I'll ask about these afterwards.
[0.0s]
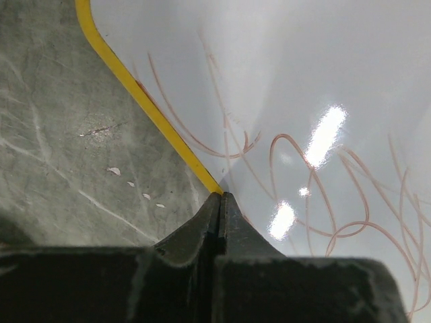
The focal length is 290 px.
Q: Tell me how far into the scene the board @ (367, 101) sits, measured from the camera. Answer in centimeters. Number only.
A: 13.3
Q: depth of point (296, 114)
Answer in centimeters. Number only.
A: 13.7
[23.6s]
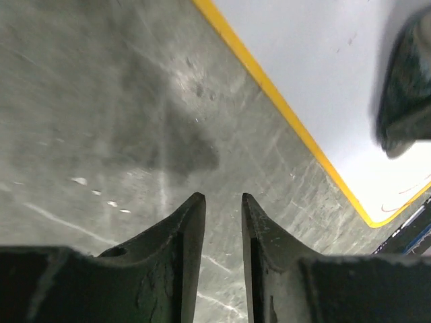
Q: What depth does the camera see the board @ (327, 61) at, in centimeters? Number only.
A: 14.9
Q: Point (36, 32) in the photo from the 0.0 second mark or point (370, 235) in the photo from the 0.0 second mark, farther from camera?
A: point (370, 235) in the photo from the 0.0 second mark
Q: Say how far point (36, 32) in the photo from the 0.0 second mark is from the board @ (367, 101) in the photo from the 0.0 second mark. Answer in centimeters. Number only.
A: 15.3
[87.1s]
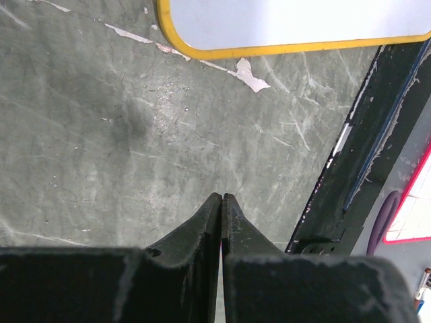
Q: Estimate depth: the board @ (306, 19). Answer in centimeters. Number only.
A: 20.0
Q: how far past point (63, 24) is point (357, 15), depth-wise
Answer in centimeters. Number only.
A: 7.5
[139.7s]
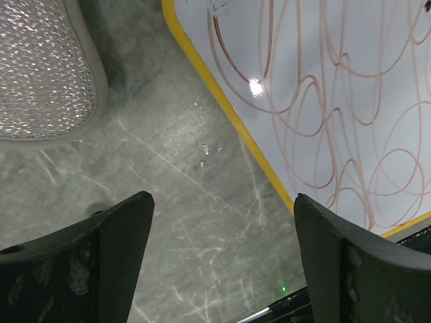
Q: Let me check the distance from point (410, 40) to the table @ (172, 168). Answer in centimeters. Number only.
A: 17.4
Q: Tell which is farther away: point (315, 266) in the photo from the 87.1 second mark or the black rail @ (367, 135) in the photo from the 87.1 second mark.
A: black rail @ (367, 135) in the photo from the 87.1 second mark
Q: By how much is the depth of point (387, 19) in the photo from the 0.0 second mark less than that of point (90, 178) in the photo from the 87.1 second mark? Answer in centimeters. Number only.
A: 6.2
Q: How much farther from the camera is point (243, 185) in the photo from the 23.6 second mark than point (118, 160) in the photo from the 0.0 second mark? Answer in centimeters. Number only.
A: 2.7
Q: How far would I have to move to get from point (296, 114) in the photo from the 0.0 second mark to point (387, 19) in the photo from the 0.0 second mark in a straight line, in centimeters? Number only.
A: 5.5
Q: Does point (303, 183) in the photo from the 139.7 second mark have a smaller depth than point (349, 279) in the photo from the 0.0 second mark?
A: no
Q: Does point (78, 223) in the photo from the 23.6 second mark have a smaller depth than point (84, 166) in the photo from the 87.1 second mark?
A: yes
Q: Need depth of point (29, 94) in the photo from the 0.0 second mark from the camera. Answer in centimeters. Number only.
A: 14.2
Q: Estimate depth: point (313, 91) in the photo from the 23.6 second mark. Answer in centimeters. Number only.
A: 15.7
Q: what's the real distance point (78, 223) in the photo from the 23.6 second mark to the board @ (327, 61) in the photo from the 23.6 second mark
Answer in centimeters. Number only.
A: 15.3
